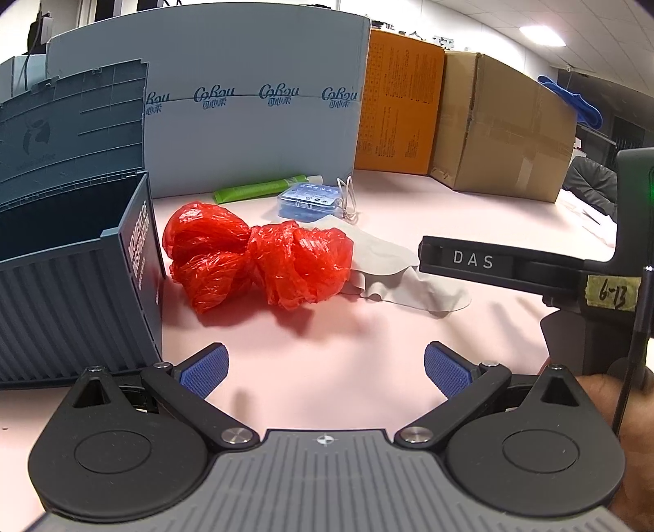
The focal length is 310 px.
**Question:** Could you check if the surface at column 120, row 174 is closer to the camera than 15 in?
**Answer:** Yep

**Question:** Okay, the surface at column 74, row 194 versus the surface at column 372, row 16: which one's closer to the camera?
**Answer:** surface at column 74, row 194

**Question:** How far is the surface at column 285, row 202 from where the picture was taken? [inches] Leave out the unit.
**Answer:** 13.6

